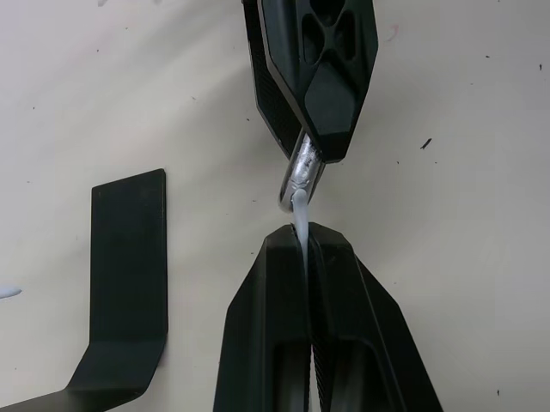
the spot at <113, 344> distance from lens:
20.1 centimeters
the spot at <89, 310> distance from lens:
21.6 centimeters
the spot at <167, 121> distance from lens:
22.8 centimeters
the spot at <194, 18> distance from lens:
23.8 centimeters
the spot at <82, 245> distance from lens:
23.8 centimeters
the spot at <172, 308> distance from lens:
19.2 centimeters
